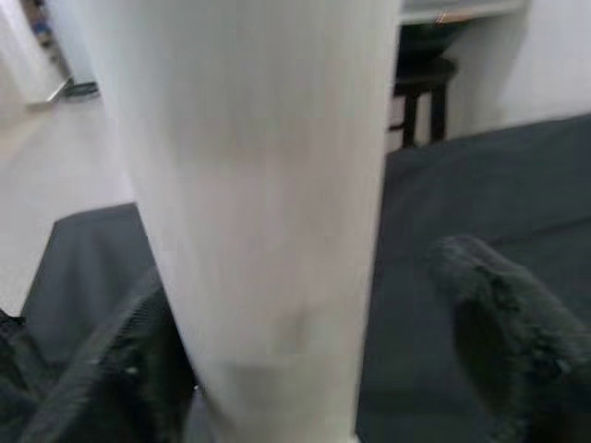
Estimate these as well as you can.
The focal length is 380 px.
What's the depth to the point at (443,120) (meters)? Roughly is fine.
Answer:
It's 0.92 meters away.
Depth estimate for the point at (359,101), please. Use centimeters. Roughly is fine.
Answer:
Depth: 5 centimeters.
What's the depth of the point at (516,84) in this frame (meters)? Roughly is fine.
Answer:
It's roughly 0.79 meters from the lens.
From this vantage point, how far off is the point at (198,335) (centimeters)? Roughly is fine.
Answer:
Around 6 centimeters.
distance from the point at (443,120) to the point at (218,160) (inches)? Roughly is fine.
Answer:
The distance is about 39 inches.
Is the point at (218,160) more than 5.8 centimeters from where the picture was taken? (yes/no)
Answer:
no
